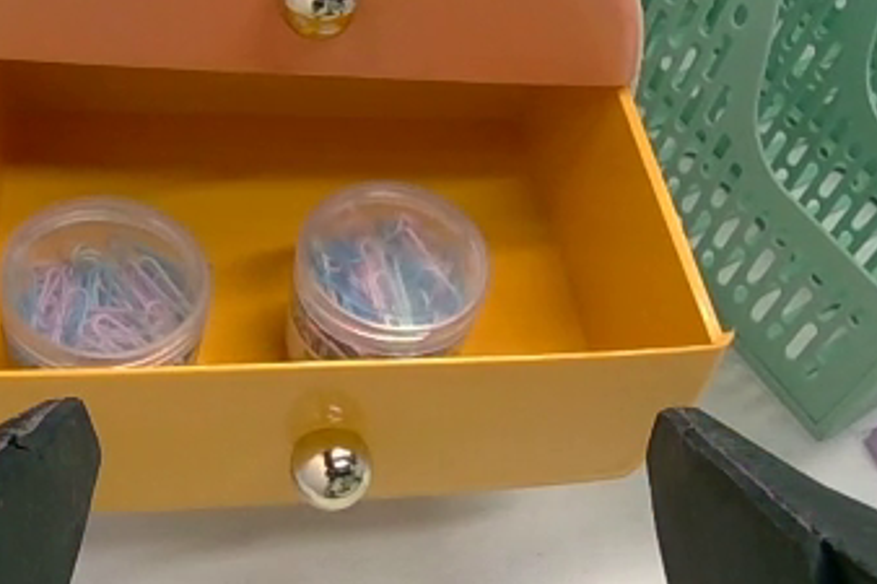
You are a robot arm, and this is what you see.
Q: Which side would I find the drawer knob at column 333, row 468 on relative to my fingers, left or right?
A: left
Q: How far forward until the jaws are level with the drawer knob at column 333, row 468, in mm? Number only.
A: 61
